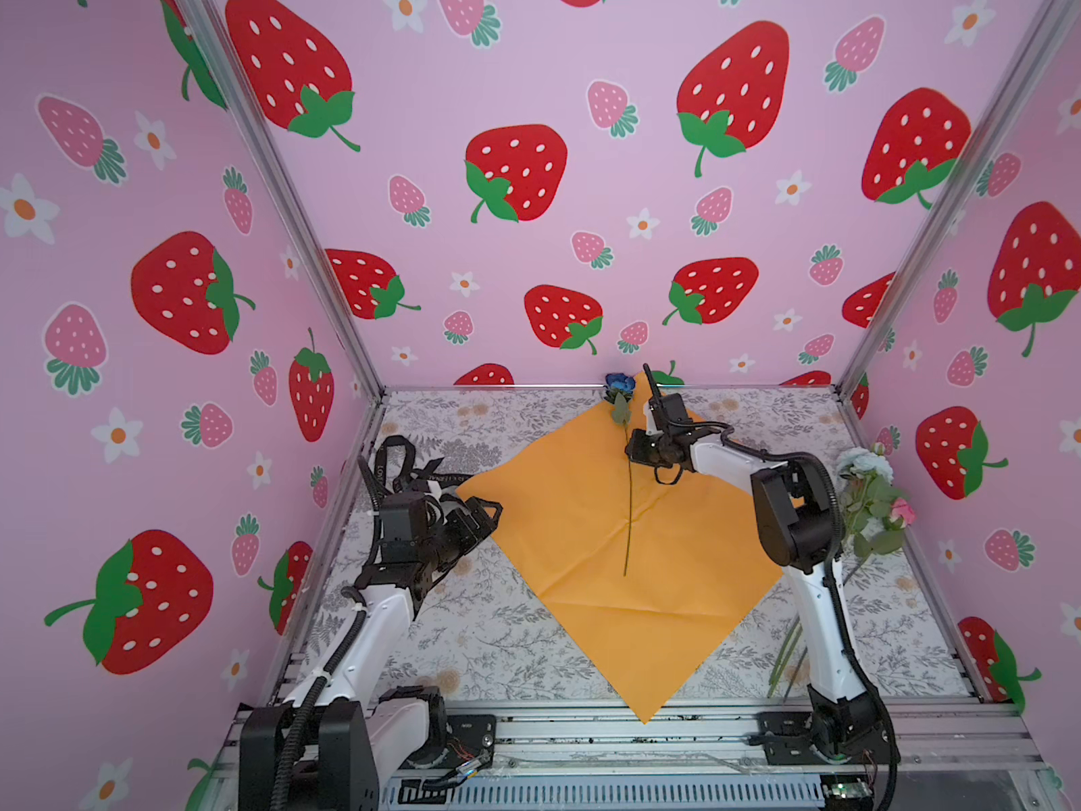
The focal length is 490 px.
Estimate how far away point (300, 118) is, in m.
0.812
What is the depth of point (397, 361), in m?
1.210
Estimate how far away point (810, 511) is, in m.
0.641
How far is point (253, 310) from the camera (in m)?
0.828
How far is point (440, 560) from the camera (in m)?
0.735
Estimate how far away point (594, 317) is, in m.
1.129
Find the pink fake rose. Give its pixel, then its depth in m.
(901, 514), 0.961 m
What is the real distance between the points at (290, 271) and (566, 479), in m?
0.674
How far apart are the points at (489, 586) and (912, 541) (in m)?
0.869
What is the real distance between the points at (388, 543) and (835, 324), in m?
1.052
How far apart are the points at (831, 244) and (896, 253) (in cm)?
13.7
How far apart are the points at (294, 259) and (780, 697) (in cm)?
117.0
